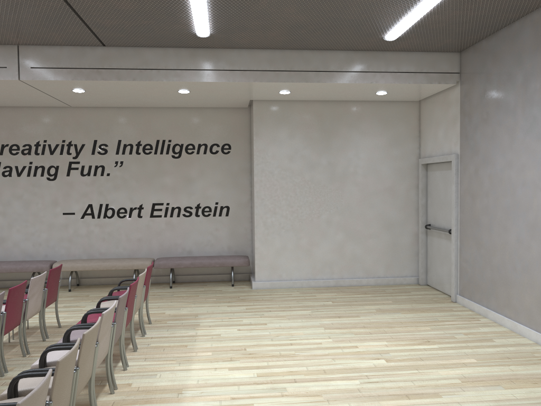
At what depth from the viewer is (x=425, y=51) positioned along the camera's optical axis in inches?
288

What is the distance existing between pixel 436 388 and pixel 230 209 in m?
5.87

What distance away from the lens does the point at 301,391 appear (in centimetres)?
441

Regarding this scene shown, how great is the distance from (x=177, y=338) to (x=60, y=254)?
14.7 ft

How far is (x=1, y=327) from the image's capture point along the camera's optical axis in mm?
4889

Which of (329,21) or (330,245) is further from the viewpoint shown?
(330,245)

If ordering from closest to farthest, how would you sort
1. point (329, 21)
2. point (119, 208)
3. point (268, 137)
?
point (329, 21), point (268, 137), point (119, 208)

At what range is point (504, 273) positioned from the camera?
6.31 meters

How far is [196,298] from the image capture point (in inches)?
317

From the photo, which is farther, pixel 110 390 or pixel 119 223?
pixel 119 223

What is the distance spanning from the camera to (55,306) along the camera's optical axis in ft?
21.2

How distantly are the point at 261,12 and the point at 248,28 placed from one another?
2.00ft

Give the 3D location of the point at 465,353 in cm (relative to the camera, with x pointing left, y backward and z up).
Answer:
(-222, -532, -171)

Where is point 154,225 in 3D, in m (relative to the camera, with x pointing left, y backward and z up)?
(2.34, -9.40, -0.44)

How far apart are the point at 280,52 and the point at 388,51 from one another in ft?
5.53

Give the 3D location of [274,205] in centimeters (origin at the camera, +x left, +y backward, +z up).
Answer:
(-7, -877, -4)

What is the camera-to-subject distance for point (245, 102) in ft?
28.9

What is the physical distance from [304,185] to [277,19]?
11.8ft

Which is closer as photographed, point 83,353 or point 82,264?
point 83,353

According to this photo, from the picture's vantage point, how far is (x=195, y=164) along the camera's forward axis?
30.9 ft

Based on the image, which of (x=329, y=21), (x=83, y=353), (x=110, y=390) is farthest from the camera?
(x=329, y=21)

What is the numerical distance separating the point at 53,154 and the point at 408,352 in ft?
24.4

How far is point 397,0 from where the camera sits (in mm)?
5286
